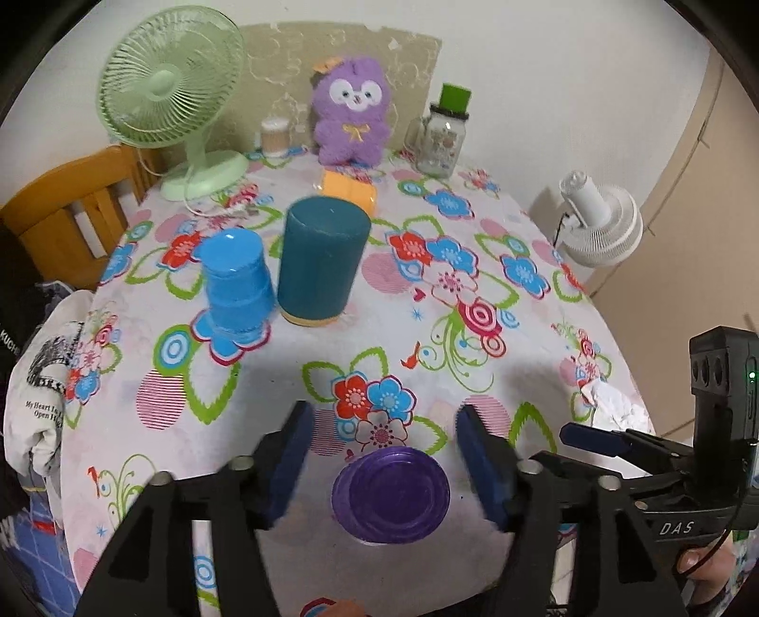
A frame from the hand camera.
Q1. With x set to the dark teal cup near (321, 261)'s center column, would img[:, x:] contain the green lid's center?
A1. yes

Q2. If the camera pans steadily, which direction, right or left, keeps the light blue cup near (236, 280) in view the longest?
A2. left

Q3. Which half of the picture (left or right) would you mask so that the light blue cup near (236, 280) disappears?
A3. left

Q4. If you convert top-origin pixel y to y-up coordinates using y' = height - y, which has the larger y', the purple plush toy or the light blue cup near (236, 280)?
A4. the purple plush toy

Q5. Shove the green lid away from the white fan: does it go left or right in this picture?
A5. left

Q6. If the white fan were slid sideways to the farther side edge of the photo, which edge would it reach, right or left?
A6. left

